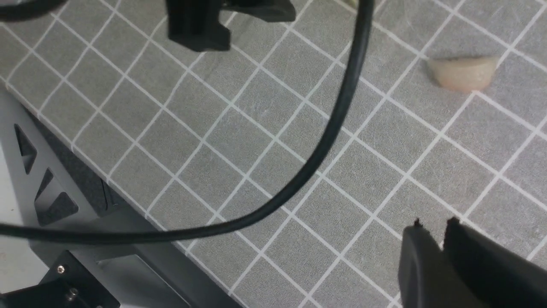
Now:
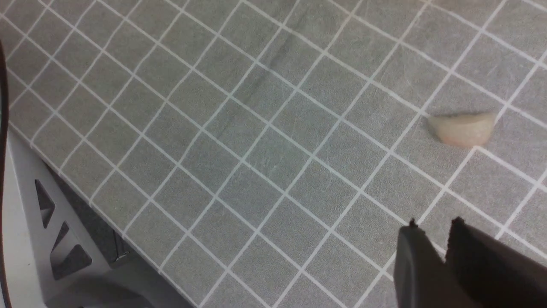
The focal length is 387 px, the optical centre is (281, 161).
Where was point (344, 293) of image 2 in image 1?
[333, 237]
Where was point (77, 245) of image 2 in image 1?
[63, 193]
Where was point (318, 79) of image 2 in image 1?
[313, 18]
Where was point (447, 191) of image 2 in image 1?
[442, 137]
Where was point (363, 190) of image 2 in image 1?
[356, 135]
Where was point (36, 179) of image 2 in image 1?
[15, 124]
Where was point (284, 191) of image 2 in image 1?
[275, 136]
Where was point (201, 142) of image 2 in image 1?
[187, 84]
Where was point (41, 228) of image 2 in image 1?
[23, 174]
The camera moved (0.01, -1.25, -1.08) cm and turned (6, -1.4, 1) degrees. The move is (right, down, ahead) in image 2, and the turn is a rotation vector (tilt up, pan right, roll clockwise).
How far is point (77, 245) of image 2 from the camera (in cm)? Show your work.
Same point in image 1: (63, 193)
Lens distortion: small
Corrected for the turn = (63, 193) rotated by (-6, 1.4, -1) degrees = (73, 237)
Disparity in y = 237 - 245 = -8 px, too small to triangulate
Depth ~ 51.8 cm
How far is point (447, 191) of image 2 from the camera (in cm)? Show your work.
Same point in image 1: (442, 137)
Lens distortion: small
Corrected for the turn = (442, 137) rotated by (-6, 1.4, -1) degrees = (453, 175)
Disparity in y = 175 - 191 = -16 px
Pixels from centre = 175 - 161 = 14 px
Depth = (focal length * move down - pixels from centre * move ahead) / disparity = (387 * (-1.25) - 14 * (-1.08)) / (-16) = (-483.75 - (-15.12)) / (-16) = -468.63 / (-16) = 29.3 cm
